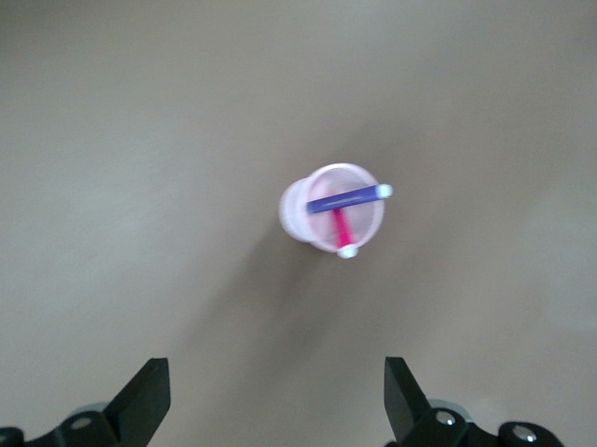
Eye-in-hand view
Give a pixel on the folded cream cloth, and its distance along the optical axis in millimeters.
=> Folded cream cloth not found.
